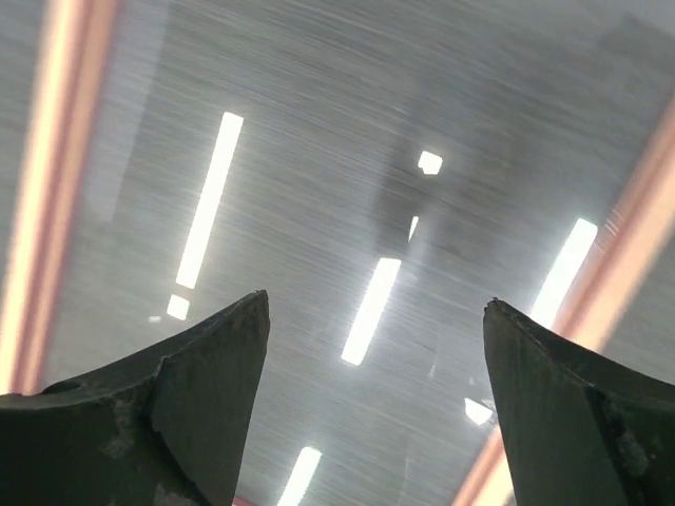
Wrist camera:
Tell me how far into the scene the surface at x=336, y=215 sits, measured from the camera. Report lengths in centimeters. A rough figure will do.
26 centimeters

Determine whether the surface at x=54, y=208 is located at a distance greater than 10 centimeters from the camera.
yes

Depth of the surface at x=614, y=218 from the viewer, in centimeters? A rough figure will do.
22 centimeters

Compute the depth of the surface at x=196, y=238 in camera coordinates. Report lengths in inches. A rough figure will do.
11 inches

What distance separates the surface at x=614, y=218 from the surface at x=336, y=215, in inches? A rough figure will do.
6 inches

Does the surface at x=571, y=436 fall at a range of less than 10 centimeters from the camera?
yes

